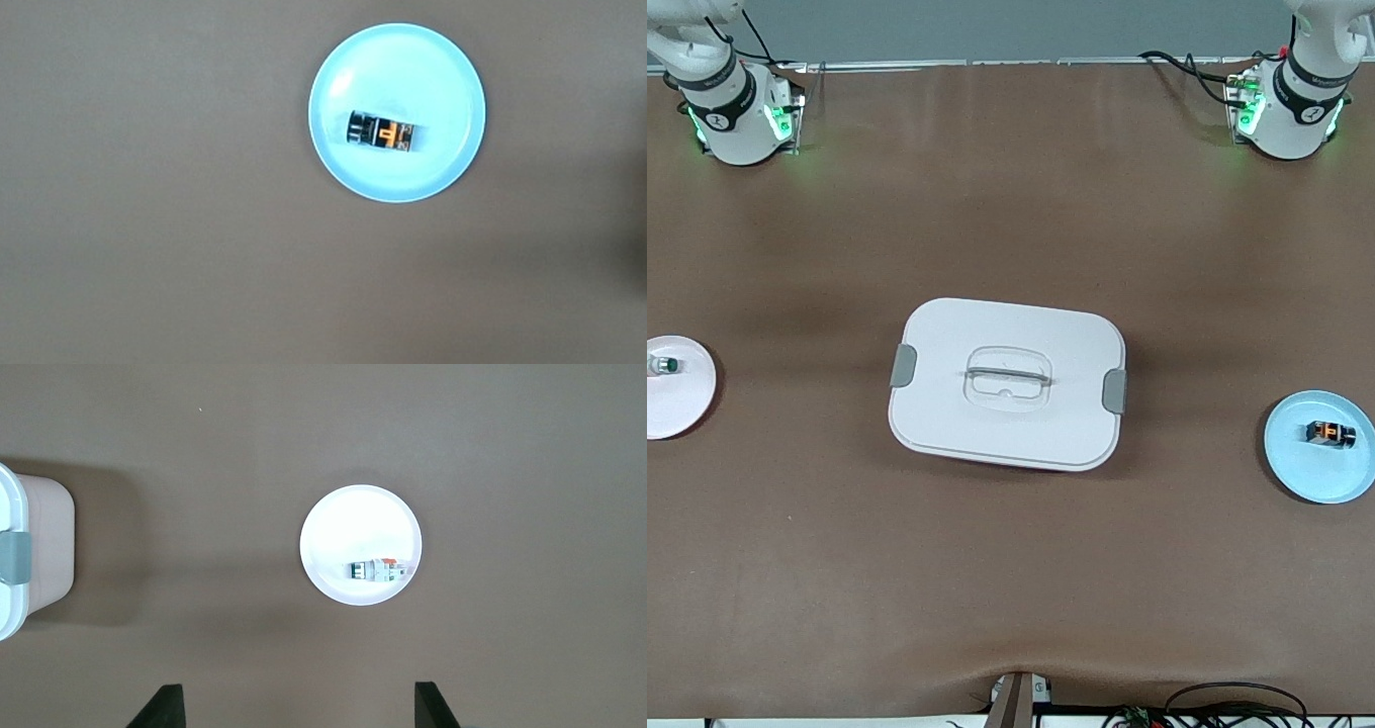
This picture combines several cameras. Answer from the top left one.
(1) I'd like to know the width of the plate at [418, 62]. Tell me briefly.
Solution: Around 187 millimetres, I'd say.
